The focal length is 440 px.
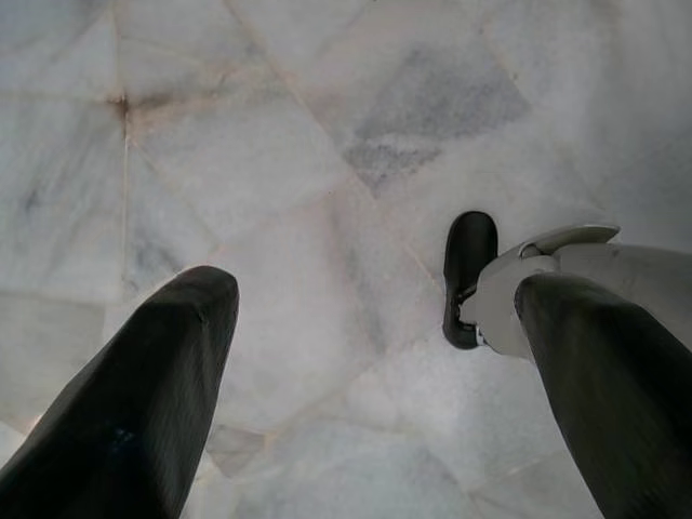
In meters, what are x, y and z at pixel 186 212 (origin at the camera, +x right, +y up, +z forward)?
(-0.242, 0.069, 0.641)

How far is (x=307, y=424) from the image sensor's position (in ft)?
2.161

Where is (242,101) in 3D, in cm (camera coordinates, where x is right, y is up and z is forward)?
(-15.3, 22.4, 61.5)

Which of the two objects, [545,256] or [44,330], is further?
[44,330]

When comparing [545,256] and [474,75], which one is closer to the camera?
[545,256]

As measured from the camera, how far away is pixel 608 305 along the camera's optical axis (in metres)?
0.074

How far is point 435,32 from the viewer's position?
585mm

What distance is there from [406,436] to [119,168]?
0.581 meters

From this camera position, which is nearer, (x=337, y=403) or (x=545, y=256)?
(x=545, y=256)

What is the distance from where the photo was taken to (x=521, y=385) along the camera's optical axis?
62.0cm

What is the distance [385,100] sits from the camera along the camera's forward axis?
600 mm

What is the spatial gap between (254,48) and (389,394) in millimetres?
530

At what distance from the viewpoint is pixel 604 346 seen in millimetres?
70

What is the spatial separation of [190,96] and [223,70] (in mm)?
60

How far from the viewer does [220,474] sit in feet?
2.231

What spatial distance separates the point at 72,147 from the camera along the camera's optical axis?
64.6 centimetres

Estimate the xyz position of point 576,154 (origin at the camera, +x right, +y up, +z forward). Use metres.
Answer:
(0.303, 0.142, 0.585)

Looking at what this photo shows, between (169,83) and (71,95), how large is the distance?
15.2 cm

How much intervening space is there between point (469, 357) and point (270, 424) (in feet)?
1.032

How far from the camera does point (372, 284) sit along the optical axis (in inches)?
24.78

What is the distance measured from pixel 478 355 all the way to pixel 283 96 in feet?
1.500
